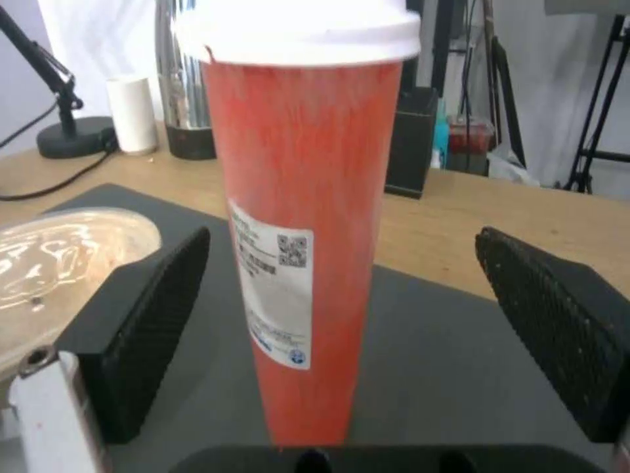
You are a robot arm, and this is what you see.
Work out how far the surface at (562, 347) is from the camera's viewpoint.
A. 7 in
B. 3 in
B
Please tell me the depth of the surface at (161, 228) as seen from the camera.
A. 26 in
B. 75 in
C. 44 in
D. 15 in
D
Kindly provide the distance between the surface at (483, 22) and the surface at (592, 284).
A. 255 in
B. 159 in
C. 99 in
C
